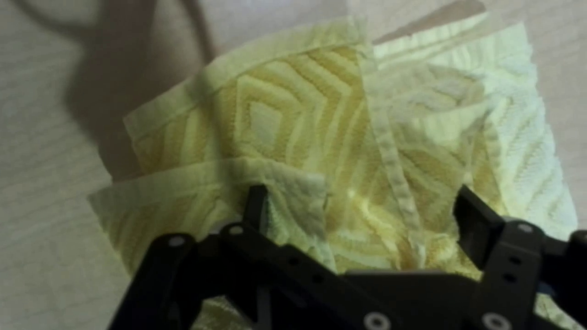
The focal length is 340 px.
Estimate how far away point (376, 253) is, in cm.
15.4
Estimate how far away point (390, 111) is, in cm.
15.0
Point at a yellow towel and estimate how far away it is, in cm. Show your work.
Pixel: (349, 123)
Endpoints: (136, 153), (553, 144)
Size in the image = √((553 - 136)² + (153 - 144)²) = 417 px
Real size ≈ 19.3 cm
Depth = focal length · real size / size in the image = 340 · 19.3 / 417 = 15.7 cm
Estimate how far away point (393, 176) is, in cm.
15.1
